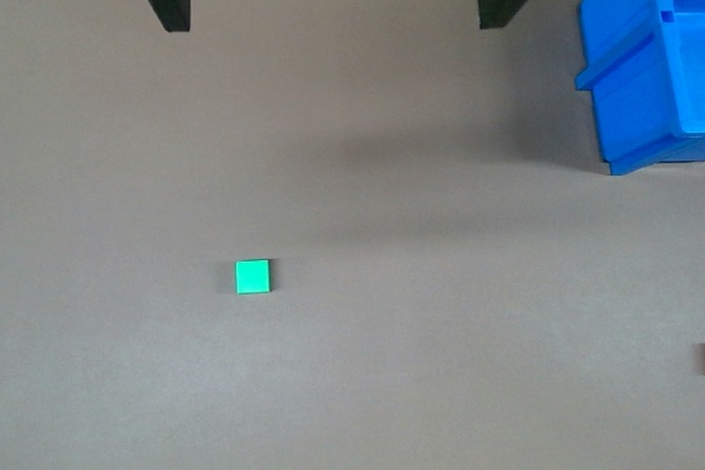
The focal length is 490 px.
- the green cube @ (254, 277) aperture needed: 37 mm
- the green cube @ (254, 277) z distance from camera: 539 mm
